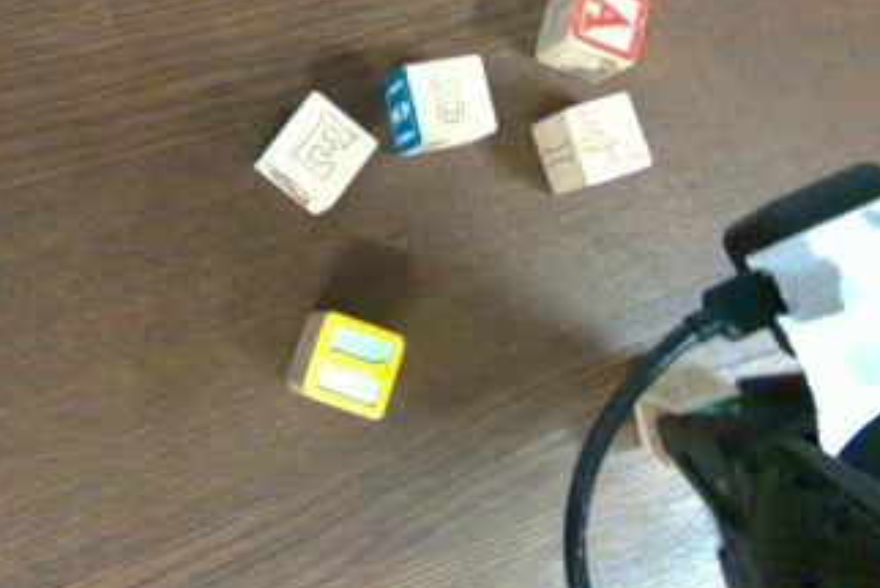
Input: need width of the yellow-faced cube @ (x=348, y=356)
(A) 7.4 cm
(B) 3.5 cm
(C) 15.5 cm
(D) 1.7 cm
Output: (B)
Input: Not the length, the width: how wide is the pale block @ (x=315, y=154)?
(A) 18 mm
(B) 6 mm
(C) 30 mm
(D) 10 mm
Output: (C)
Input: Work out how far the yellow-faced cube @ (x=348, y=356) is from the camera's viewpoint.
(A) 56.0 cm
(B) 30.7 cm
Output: (B)
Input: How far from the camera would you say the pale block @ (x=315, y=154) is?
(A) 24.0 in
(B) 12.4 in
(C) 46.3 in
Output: (B)
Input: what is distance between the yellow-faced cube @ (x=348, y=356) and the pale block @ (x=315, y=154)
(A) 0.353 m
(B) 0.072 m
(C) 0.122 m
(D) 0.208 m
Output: (B)
